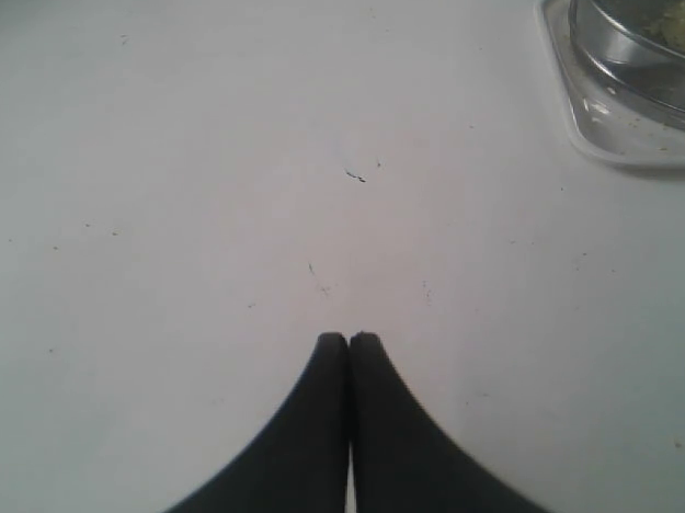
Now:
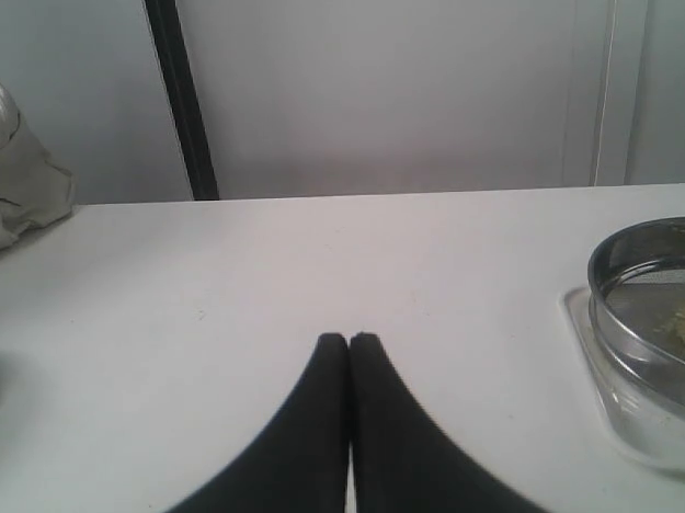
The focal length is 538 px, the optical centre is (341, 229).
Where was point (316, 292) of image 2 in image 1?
[258, 12]
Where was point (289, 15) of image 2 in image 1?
out of view
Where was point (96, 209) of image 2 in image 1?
out of view
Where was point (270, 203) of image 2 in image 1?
out of view
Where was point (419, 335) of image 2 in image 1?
[377, 54]
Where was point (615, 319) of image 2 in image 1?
[601, 12]
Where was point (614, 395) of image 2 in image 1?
[584, 102]
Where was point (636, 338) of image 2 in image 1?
[622, 30]
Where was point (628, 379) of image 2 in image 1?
[602, 84]
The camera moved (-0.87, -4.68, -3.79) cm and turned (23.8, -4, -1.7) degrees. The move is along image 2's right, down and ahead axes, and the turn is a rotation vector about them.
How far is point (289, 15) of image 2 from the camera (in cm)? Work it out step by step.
Match in image 1: out of view, so can't triangulate
Depth by eye: about 89.2 cm
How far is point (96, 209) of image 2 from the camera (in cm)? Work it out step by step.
Match in image 1: out of view, so can't triangulate
Depth by eye: about 84.4 cm
